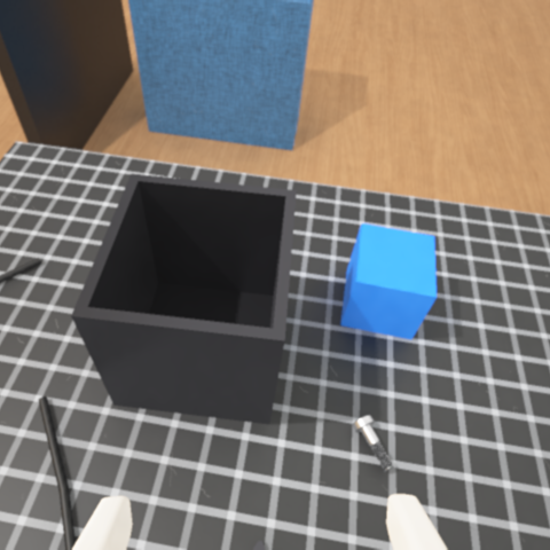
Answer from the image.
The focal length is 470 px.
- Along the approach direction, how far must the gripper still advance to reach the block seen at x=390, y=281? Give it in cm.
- ~16.2 centimetres.
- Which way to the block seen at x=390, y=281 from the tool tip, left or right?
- Right.
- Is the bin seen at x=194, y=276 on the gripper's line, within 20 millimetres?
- No.
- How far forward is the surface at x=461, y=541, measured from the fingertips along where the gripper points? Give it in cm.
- ~9.3 centimetres.
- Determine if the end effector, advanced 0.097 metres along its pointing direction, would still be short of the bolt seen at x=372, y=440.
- Yes.
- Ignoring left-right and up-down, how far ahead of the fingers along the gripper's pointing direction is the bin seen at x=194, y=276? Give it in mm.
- ~198 millimetres.
